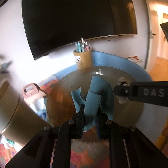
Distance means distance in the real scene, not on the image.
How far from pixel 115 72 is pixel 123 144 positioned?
0.271m

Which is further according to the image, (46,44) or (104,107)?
(46,44)

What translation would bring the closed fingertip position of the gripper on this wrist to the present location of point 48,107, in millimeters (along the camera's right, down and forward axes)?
(-113, 30, 79)

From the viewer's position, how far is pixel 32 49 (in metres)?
0.282

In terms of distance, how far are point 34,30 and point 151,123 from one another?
0.573 m

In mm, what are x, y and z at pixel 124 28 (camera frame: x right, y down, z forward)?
(330, -475, 489)

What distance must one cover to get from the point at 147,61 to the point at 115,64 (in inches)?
58.18

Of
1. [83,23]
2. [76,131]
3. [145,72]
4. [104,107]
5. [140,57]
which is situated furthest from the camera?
[140,57]

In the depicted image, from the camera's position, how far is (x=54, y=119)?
0.606 ft

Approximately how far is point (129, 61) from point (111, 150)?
0.360 m

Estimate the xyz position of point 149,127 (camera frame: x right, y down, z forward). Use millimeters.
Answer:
(198, 133, 154)

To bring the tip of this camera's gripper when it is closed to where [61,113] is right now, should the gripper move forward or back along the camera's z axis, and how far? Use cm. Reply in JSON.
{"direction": "forward", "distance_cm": 9.0}

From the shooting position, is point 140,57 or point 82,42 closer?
point 82,42

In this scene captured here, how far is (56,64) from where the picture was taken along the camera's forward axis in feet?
1.580

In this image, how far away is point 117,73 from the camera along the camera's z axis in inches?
10.92

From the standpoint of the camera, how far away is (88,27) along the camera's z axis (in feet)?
1.188

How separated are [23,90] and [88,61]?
1.085 ft

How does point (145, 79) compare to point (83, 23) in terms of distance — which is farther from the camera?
point (83, 23)

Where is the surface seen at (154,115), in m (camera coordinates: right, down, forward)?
(0.239, 0.108, 0.175)

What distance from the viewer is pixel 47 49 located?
1.052ft

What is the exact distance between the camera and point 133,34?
1.875ft

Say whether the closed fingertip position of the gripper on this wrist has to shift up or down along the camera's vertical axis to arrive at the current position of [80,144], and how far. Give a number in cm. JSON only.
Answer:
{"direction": "down", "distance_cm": 12.1}

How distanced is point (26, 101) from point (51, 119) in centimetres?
15.8

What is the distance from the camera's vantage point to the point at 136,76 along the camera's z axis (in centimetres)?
29.1

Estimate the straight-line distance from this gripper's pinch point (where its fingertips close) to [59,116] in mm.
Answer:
122

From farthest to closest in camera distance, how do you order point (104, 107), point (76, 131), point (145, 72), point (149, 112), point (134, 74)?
point (134, 74) → point (145, 72) → point (149, 112) → point (104, 107) → point (76, 131)

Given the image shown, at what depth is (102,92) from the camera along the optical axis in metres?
0.102
